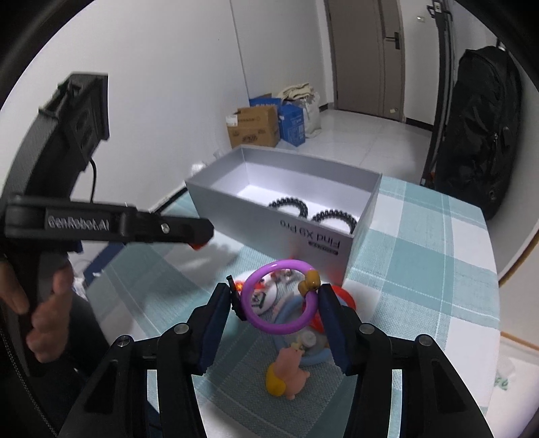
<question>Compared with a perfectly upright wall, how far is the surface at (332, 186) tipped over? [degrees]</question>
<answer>approx. 6 degrees</answer>
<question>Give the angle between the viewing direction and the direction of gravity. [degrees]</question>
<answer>approx. 50 degrees</answer>
